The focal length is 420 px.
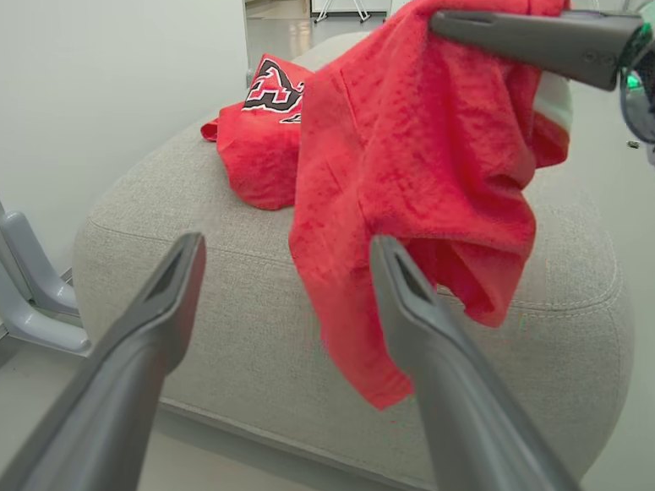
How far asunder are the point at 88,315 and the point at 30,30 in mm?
444

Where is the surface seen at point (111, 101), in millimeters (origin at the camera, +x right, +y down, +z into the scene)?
(-402, -270, 722)

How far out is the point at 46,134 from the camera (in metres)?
0.598

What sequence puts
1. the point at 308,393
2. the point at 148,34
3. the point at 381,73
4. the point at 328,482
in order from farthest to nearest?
the point at 148,34
the point at 328,482
the point at 308,393
the point at 381,73

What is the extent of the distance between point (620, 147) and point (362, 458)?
1238 millimetres

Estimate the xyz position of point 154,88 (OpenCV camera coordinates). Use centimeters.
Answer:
(-36.8, -33.7, 83.3)

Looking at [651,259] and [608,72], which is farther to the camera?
[651,259]

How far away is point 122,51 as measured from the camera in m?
0.721

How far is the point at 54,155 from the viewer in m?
0.621

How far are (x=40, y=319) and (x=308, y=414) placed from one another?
46.6cm

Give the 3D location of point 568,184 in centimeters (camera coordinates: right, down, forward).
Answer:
(22.1, -5.7, 40.7)

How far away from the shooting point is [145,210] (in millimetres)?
388

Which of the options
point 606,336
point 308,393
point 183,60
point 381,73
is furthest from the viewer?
point 183,60

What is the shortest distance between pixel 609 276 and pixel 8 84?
2.404 feet

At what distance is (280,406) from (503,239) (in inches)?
11.16

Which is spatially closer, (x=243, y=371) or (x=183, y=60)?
(x=243, y=371)

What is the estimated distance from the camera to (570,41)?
156 mm

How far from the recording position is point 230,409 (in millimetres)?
426

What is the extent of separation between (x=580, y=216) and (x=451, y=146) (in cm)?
23.8

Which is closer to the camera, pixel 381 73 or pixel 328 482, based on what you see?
pixel 381 73

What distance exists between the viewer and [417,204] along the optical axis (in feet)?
0.614

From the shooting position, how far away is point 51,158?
616mm

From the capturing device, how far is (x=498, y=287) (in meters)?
0.203
